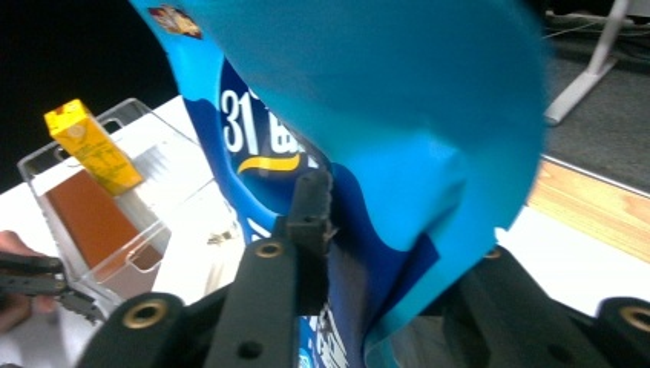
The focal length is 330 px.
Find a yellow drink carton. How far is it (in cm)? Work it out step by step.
Location: (77, 132)
Opposite edges: (78, 159), (108, 135)
Size in the image = sqrt((108 - 78)^2 + (159 - 135)^2) = 38 px
Physical size: about 4.3 cm
Depth = focal length * physical size / size in the image = 330 * 4.3 / 38 = 37.3 cm
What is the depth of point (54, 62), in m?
0.962
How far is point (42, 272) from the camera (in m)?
0.292
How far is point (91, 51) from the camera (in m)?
1.010
